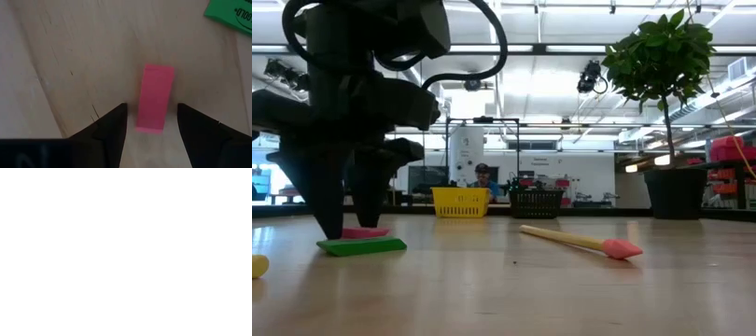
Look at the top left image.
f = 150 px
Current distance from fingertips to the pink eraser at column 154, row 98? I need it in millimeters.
The fingertips are 13 millimeters from the pink eraser at column 154, row 98.
